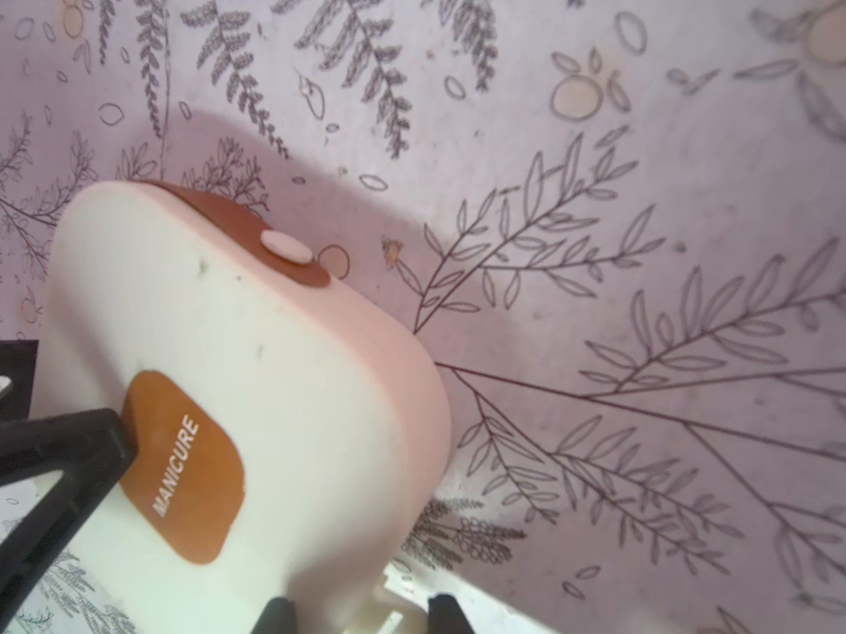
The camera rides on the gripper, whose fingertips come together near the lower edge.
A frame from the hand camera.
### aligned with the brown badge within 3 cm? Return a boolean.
False

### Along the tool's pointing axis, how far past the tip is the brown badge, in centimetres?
2 cm

